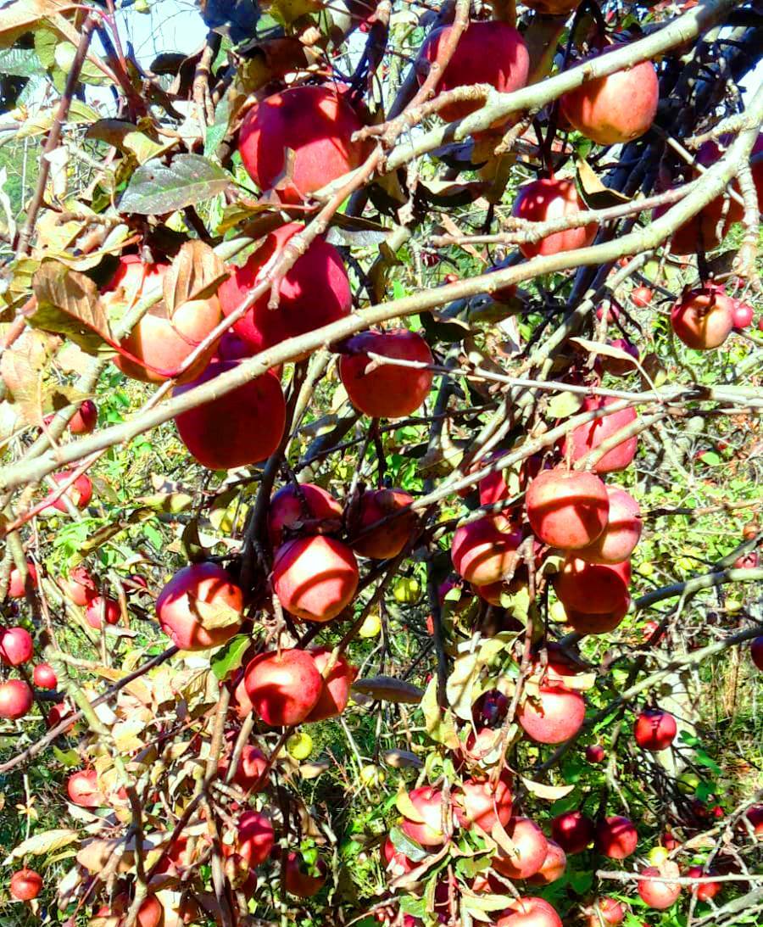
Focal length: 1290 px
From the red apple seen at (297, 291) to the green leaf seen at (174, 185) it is 9.2 cm.
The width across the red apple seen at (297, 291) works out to 7.4 cm.
